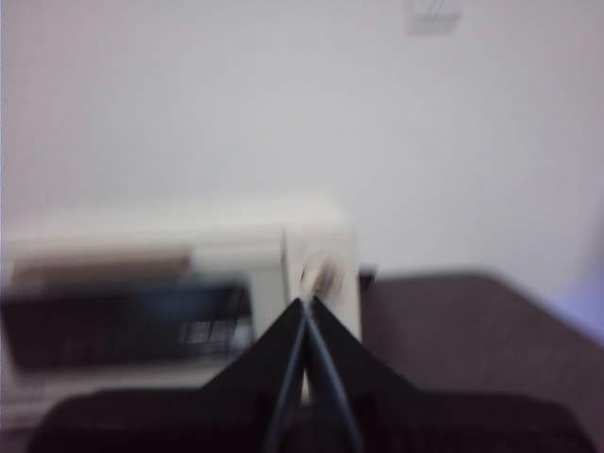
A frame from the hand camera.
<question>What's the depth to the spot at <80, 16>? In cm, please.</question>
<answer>65.7 cm</answer>
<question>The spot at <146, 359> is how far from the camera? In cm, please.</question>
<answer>39.5 cm</answer>
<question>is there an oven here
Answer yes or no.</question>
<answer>yes</answer>
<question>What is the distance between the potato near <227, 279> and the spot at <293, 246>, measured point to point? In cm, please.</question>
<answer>No potato in view, so I can't say.</answer>
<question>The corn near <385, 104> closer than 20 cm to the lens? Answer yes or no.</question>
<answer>I can't see the corn here.</answer>
